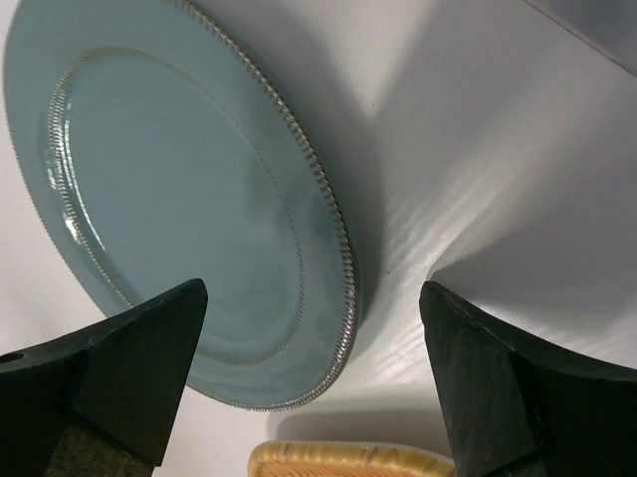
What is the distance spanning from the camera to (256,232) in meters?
0.168

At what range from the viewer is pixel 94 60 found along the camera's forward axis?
16.5 cm

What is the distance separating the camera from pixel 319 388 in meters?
0.179

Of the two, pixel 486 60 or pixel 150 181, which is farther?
pixel 150 181

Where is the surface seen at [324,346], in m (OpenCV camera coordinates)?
(-0.001, 0.047, 0.168)

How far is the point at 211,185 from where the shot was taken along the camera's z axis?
170mm

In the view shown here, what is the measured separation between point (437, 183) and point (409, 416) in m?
0.119

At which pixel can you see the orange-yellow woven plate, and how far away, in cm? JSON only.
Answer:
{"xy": [348, 460], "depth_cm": 18.6}

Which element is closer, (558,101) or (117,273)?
(558,101)

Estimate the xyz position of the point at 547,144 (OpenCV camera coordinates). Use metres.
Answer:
(0.060, -0.025, 0.106)

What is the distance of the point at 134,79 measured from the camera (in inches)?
6.35

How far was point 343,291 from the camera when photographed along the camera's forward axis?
0.146 m

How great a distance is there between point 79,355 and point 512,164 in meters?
0.117

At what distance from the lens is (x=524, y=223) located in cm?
11.8

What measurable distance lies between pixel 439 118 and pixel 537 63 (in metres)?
0.028

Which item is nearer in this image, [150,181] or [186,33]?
[186,33]

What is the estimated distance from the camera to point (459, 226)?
5.08 inches

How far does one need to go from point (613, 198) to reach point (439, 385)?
0.072 meters
